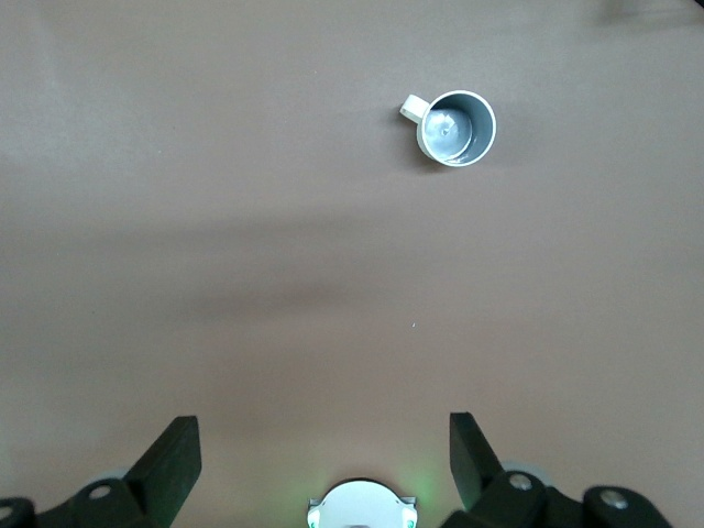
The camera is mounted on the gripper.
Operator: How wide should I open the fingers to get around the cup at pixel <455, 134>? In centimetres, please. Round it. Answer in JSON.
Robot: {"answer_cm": 9}
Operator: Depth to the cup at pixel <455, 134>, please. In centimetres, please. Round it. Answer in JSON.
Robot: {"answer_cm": 56}
